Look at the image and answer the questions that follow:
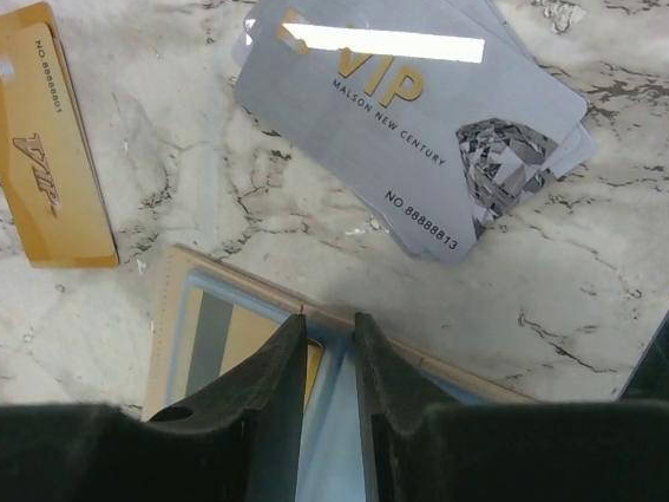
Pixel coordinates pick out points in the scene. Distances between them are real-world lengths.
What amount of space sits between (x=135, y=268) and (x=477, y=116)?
0.140 meters

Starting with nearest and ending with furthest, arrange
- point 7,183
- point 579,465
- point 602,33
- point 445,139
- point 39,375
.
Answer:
1. point 579,465
2. point 602,33
3. point 445,139
4. point 7,183
5. point 39,375

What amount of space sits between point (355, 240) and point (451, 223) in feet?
0.099

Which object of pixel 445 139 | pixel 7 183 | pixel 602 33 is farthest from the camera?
pixel 7 183

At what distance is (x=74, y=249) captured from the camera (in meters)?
0.194

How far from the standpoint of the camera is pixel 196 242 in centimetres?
17.0

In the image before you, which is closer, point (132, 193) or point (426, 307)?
point (426, 307)

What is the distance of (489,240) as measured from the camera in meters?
0.129

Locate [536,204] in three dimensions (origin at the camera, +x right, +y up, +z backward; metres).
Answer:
(0.054, 0.012, -0.122)

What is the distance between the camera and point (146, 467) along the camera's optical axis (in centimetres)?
4.2

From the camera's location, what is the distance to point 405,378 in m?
0.090

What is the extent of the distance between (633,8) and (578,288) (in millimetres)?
68

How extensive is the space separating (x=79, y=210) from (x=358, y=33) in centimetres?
13.0

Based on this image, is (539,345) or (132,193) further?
(132,193)

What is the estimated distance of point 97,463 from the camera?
0.034 metres

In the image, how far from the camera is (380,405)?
0.076 m

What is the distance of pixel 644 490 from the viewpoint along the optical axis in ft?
0.094

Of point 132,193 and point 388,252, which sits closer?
point 388,252

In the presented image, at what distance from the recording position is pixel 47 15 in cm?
16.7

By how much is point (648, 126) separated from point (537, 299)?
0.051 meters

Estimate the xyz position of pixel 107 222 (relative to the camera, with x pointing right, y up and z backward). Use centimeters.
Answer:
(-8.9, 1.1, -18.4)

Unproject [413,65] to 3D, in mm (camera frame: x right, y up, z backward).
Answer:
(21, 49, -124)
